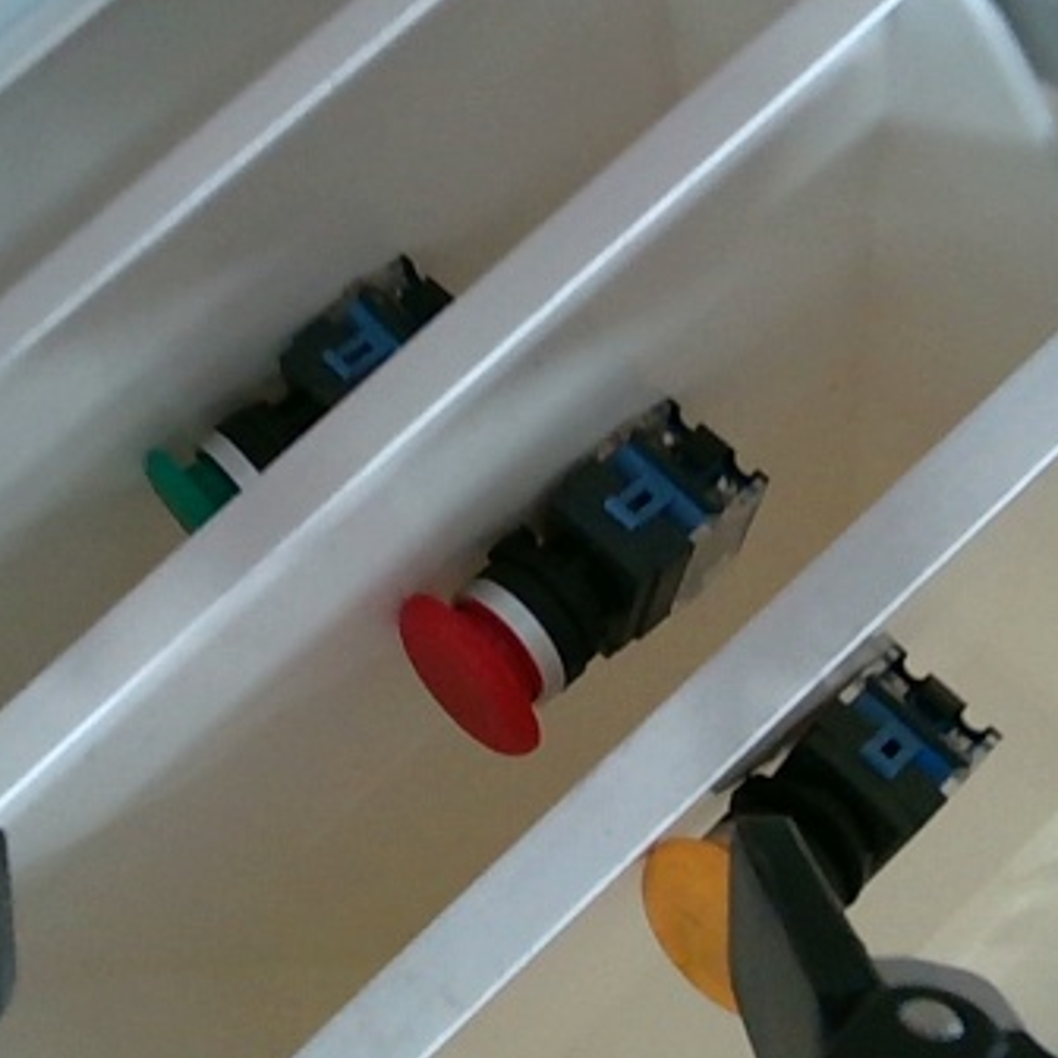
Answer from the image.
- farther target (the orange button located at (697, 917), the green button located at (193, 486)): the green button
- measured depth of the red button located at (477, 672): 23.8 cm
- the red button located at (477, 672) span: 3.8 cm
